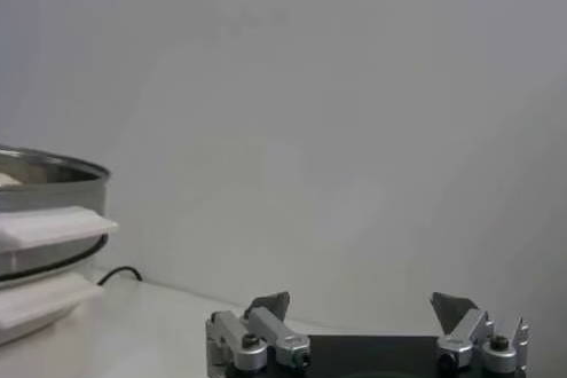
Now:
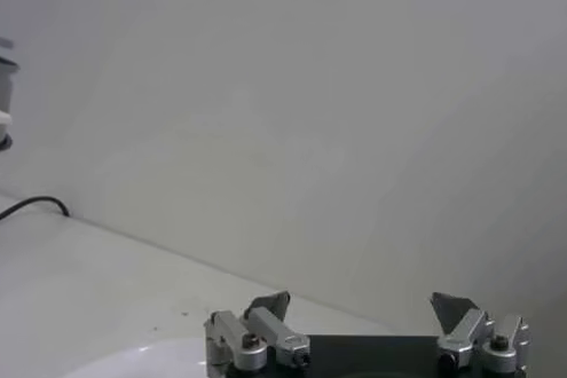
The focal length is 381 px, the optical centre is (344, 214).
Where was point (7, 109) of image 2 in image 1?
[104, 211]
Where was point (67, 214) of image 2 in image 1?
[140, 279]
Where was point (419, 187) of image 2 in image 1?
[458, 219]
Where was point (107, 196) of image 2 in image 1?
[173, 259]
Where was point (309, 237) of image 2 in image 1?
[360, 277]
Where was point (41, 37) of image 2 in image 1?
[106, 128]
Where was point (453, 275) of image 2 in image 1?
[502, 298]
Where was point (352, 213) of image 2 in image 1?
[397, 250]
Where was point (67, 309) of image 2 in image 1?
[162, 373]
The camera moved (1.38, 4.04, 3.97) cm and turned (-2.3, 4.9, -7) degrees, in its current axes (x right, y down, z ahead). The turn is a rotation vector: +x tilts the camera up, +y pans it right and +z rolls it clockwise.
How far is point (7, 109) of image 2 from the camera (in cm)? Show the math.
In image 1: (104, 211)
Lens distortion: small
Corrected for the turn = (104, 211) rotated by (2.3, -4.9, 7) degrees = (58, 162)
Parallax in y = 162 - 109 = 53 px
Pixels from centre = 162 - 214 = -52 px
Depth = (focal length * move down - pixels from centre * move ahead) / parallax = (381 * 4.04 - (-52) * 3.97) / 53 = (1539.24 - (-206.44)) / 53 = 1745.68 / 53 = 32.9 cm
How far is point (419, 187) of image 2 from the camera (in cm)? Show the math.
In image 1: (458, 219)
Lens distortion: small
Corrected for the turn = (458, 219) rotated by (2.3, -4.9, 7) degrees = (423, 215)
Parallax in y = 215 - 187 = 28 px
Pixels from centre = 215 - 214 = 1 px
Depth = (focal length * move down - pixels from centre * move ahead) / parallax = (381 * 4.04 - 1 * 3.97) / 28 = (1539.24 - 3.97) / 28 = 1535.27 / 28 = 54.8 cm
